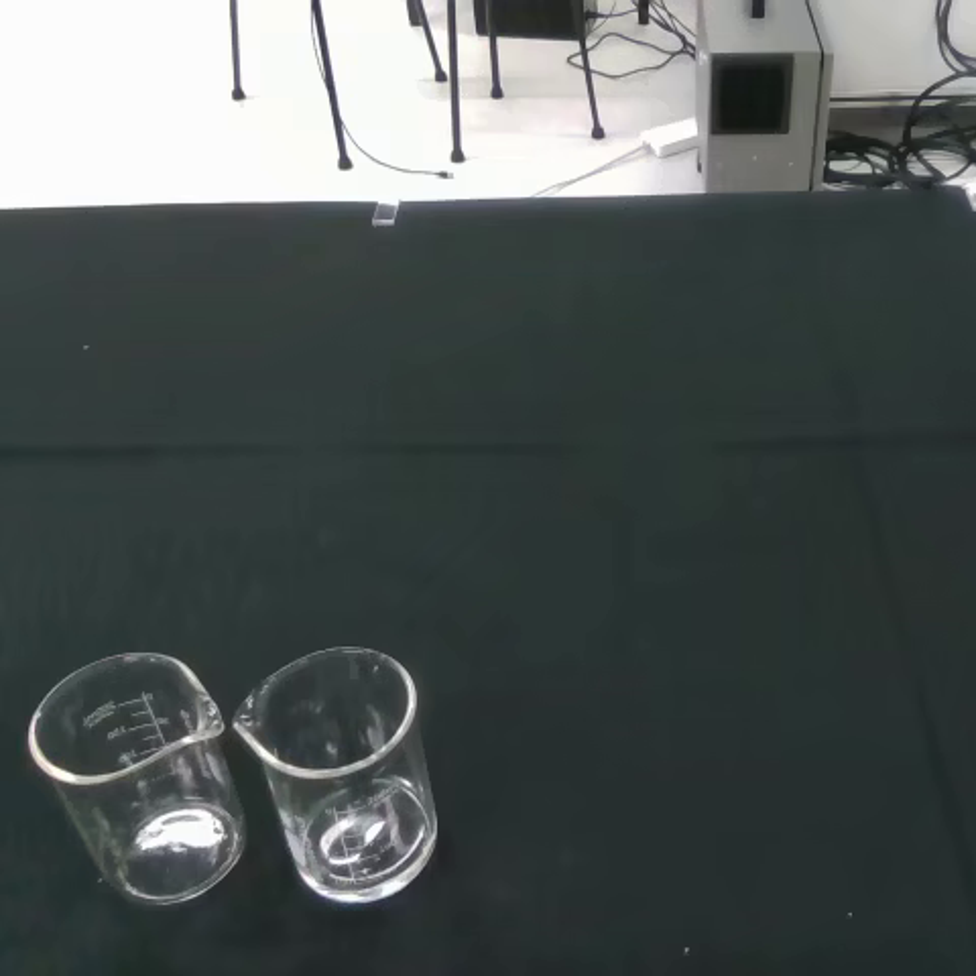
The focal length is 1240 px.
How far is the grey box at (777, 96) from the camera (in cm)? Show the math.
Real size ≈ 23.1 cm
Edge pixels: (698, 96), (830, 96)
Apparent size = 830 − 698 = 132 px
Distance = focal length × real size / apparent size = 1240 × 23.1 / 132 = 217.0 cm
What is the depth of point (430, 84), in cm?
288.8
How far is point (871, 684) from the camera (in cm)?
64.9
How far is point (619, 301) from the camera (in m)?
0.930
